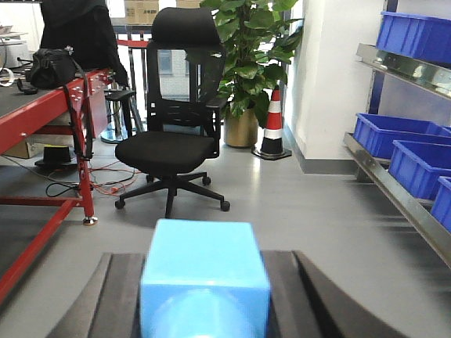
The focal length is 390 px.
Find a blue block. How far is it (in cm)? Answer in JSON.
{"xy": [204, 297], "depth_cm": 8.2}
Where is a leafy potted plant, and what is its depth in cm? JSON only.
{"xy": [253, 29], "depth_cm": 266.2}
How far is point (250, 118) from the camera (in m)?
2.93
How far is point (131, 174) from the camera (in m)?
2.63
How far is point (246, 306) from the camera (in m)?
0.09
